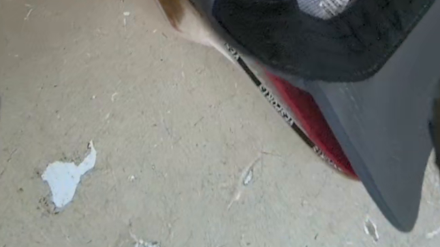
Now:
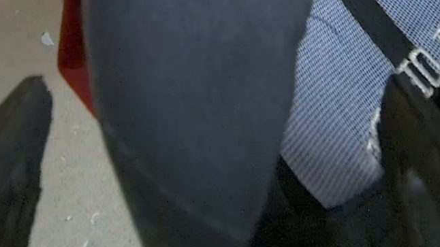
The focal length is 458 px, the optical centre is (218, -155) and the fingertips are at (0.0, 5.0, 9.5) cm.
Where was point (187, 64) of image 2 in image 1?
out of view
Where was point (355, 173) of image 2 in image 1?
[310, 12]
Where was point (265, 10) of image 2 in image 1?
out of view
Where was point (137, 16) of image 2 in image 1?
out of view
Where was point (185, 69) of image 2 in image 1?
out of view
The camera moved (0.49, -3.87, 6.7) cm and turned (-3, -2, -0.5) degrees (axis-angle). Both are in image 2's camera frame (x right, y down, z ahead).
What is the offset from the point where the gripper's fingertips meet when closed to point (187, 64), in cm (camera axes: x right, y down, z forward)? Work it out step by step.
In image 1: out of view, so can't triangulate
Depth by eye: about 7.8 cm
Right of the camera: about -0.5 cm
Down from the camera: about 3.5 cm
Offset = (right, down, depth) - fingertips = (-0.5, 3.5, 7.8) - (0.0, 5.0, 9.5) = (-0.5, -1.5, -1.7) cm
Between the fingers? no
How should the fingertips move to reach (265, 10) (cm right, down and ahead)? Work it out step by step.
In image 1: out of view, so can't triangulate
Depth by eye: about 9.2 cm
Right of the camera: about 1.0 cm
Down from the camera: about 3.1 cm
Offset = (right, down, depth) - fingertips = (1.0, 3.1, 9.2) - (0.0, 5.0, 9.5) = (1.0, -1.9, -0.3) cm
Between the fingers? no
